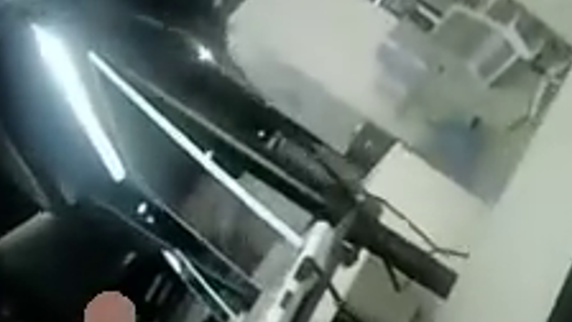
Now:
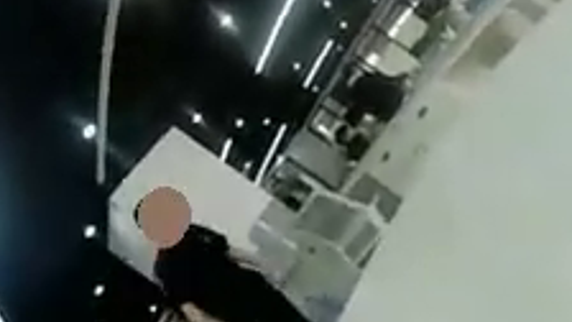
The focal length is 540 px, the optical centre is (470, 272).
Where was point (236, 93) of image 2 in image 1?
out of view
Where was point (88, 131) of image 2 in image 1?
out of view
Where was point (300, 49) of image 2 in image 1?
out of view
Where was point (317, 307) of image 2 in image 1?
[441, 131]
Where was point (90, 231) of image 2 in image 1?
[205, 54]
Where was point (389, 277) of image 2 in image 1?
out of view
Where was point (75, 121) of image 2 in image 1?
out of view
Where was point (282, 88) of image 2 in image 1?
out of view
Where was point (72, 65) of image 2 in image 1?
out of view
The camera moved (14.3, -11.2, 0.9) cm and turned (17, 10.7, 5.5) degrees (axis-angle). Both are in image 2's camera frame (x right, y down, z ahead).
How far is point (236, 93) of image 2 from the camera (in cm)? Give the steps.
In image 1: out of view, so can't triangulate
Depth by eye ≈ 458.8 cm
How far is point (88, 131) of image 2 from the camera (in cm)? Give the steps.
In image 1: out of view, so can't triangulate
Depth by eye ≈ 322.3 cm
